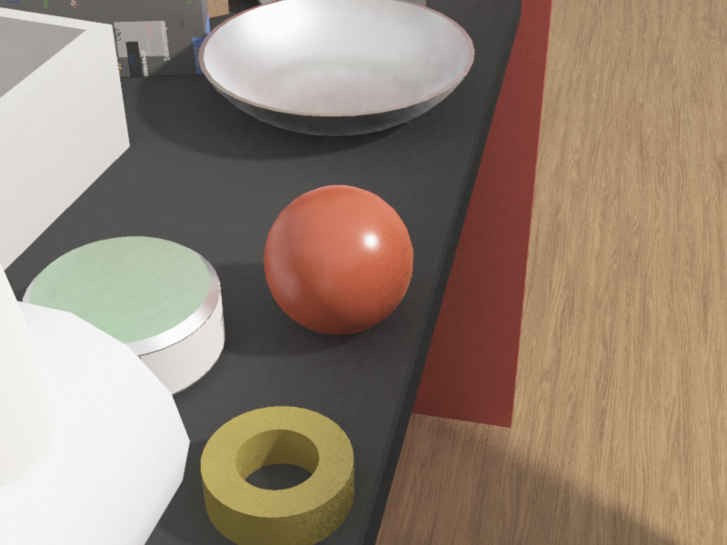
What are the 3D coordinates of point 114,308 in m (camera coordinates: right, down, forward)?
(-0.105, 0.015, 0.490)

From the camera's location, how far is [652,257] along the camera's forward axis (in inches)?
66.70

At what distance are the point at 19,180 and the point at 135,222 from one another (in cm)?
6.4

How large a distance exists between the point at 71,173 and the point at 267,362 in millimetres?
175

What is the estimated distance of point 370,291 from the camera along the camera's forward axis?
49.2 centimetres

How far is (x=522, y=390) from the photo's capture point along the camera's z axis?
146.8cm

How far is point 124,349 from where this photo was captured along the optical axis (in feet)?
0.861

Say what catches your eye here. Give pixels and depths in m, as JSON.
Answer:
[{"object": "can", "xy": [143, 302], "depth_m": 0.493}, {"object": "bowl", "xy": [336, 63], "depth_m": 0.740}]

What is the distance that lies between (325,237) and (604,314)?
115.6 cm

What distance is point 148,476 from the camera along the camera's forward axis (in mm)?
259

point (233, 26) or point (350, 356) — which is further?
point (233, 26)

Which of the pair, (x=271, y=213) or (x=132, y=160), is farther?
(x=132, y=160)

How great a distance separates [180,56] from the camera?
728 mm

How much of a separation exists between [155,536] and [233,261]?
17.6cm

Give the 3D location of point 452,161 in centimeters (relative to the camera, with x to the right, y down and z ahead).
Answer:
(5.0, -6.2, 65.1)

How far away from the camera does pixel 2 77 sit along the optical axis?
657 millimetres

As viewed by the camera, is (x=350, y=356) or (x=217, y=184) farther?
(x=217, y=184)

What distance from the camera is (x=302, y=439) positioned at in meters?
0.453
